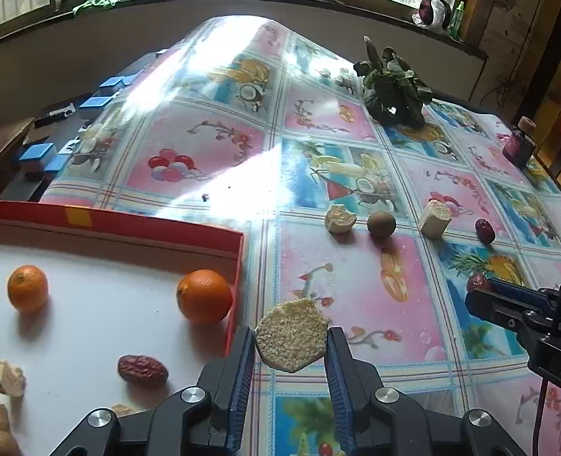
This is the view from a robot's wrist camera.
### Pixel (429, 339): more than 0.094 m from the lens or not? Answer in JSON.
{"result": true}

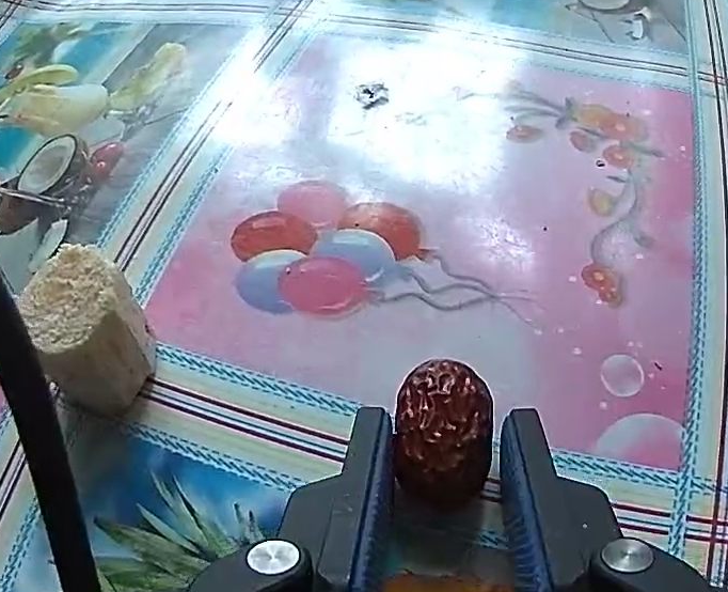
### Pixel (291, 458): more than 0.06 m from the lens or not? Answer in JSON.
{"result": true}

